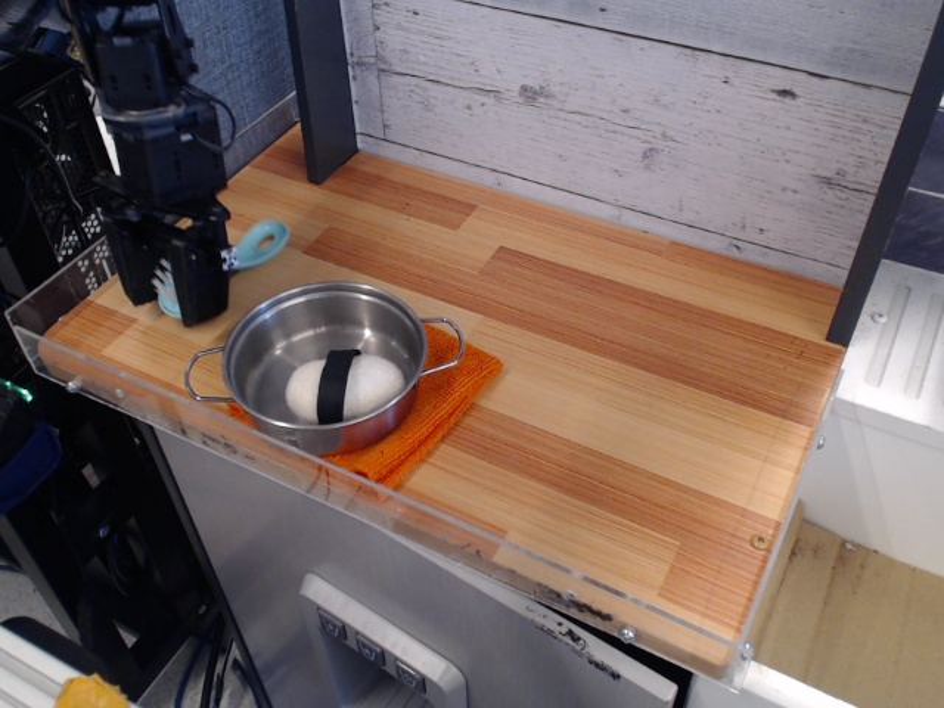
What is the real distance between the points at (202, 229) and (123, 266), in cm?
6.8
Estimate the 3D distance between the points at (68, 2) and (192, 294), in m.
0.144
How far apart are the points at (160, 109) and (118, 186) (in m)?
0.062
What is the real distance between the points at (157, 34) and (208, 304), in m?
0.136
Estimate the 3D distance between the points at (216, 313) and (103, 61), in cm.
13.6
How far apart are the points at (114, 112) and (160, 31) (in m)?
0.045
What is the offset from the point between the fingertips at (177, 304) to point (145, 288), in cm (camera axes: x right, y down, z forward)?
-2.0, -0.9, 0.7
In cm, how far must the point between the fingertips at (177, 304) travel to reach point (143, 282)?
2.5
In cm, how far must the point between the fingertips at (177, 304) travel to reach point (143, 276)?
2.6
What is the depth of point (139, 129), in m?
0.430
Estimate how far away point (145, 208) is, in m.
0.452
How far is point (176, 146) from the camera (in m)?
0.447
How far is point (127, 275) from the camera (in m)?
0.490
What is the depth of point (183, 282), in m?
0.454
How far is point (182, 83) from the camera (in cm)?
43.8
